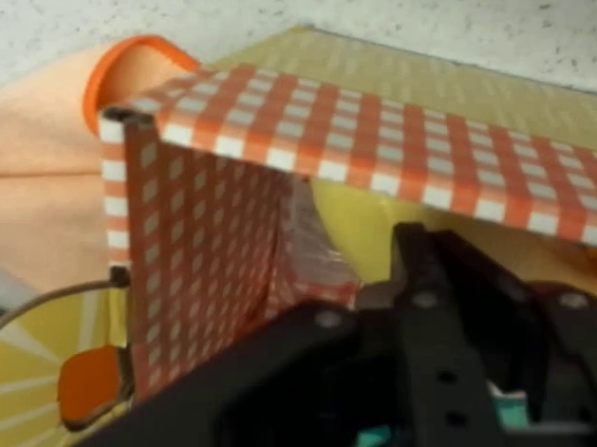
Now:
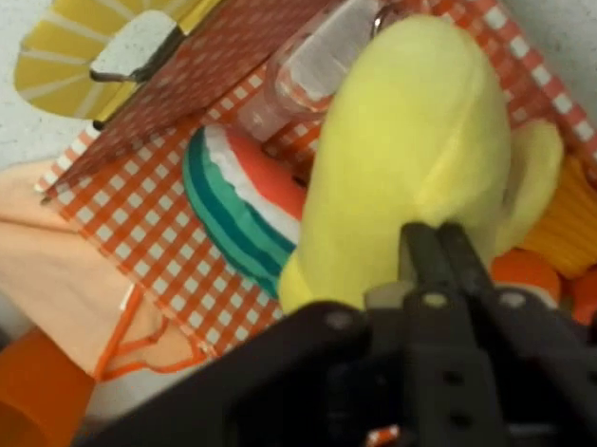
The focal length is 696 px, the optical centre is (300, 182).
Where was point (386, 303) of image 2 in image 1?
on the gripper
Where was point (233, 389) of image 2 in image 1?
on the gripper
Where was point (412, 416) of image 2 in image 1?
on the gripper
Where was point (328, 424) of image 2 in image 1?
on the gripper
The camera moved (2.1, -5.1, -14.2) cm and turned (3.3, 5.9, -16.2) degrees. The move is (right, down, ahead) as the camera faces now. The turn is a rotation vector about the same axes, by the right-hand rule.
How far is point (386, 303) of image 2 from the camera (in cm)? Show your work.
In image 1: it moves with the camera, so can't triangulate
Depth by eye ≈ 13.7 cm
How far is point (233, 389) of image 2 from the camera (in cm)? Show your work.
In image 1: it moves with the camera, so can't triangulate
Depth by eye ≈ 10.1 cm
